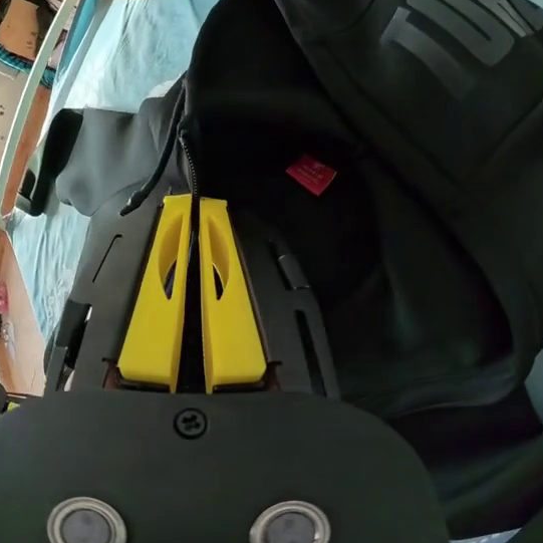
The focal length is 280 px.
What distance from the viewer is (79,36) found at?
0.384 m

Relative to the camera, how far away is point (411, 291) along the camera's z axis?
165mm

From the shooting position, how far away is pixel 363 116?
151mm

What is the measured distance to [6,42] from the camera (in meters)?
0.715

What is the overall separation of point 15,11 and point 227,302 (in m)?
1.933

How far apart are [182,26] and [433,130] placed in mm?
345

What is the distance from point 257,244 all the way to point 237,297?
0.89 inches

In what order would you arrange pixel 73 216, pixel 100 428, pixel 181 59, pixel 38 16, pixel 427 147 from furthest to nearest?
1. pixel 38 16
2. pixel 73 216
3. pixel 181 59
4. pixel 427 147
5. pixel 100 428

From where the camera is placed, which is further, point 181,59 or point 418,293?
point 181,59

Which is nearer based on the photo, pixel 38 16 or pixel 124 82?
pixel 124 82

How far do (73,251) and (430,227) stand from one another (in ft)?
1.635

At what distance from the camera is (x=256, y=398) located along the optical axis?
0.057m

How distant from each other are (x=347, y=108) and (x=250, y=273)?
0.128 metres

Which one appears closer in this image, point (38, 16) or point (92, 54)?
point (92, 54)

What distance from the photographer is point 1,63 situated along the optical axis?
81.4 cm

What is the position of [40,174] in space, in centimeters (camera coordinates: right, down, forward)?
(-45.2, -17.7, 41.3)

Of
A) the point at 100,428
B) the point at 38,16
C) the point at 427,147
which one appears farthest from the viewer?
the point at 38,16

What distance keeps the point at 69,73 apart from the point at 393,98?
664mm

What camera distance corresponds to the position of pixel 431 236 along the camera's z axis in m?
0.158

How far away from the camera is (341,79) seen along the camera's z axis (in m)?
0.150

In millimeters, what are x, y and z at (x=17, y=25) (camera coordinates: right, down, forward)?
(-1304, -1280, 698)

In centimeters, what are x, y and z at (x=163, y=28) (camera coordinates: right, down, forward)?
(-13.9, -34.5, 28.7)

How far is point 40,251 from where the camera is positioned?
1.587 feet
